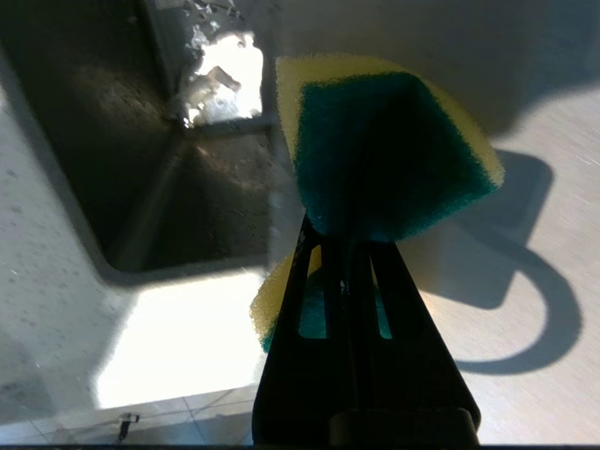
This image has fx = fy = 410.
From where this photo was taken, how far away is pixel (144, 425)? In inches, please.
roughly 63.9in
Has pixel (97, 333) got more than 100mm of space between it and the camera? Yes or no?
yes
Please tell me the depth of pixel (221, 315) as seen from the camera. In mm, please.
roughly 248mm
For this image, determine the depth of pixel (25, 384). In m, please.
roughly 0.262m
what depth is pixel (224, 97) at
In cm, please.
roughly 38.3cm
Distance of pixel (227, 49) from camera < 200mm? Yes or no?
no
